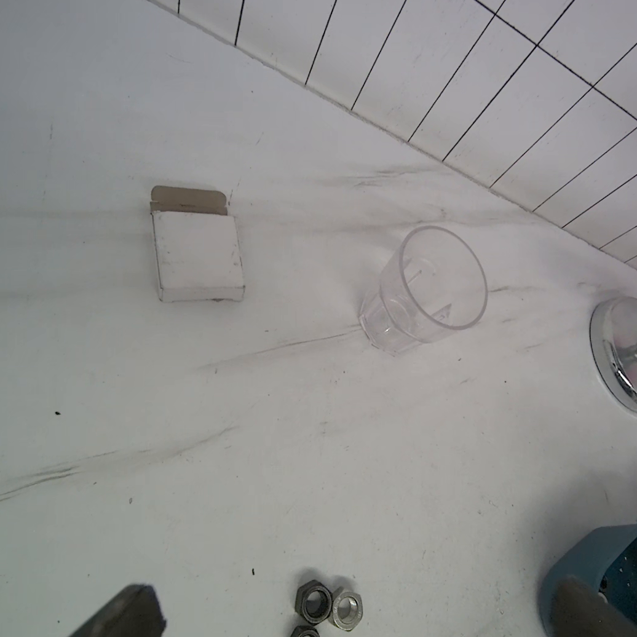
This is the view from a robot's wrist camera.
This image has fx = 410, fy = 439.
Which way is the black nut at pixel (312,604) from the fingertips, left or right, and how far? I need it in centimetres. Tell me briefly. It's 1.9 centimeters left.
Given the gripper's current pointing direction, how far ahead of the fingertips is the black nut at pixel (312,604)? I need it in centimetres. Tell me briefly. 13.2 centimeters along the approach axis.
